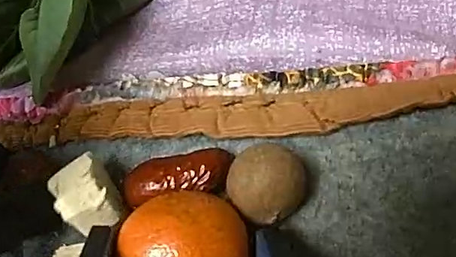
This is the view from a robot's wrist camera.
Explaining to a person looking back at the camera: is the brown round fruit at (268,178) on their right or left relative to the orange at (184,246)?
Left.

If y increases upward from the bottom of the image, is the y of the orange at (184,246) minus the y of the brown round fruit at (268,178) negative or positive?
Negative.

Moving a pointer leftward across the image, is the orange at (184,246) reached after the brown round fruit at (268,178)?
Yes.

